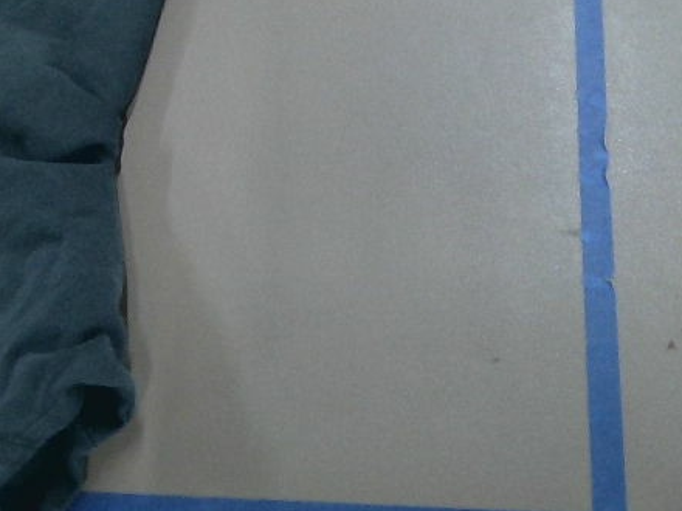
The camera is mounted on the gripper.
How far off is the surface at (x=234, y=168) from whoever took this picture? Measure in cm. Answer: Roughly 27.6 centimetres.
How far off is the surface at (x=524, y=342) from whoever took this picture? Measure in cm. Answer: Roughly 23.1 centimetres.
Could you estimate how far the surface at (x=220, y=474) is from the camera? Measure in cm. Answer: Roughly 23.5 centimetres.
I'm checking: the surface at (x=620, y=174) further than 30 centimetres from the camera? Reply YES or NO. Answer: NO.
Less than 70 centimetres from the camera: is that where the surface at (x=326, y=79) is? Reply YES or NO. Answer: YES.
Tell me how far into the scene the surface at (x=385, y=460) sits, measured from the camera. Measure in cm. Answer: Roughly 22.6 centimetres.
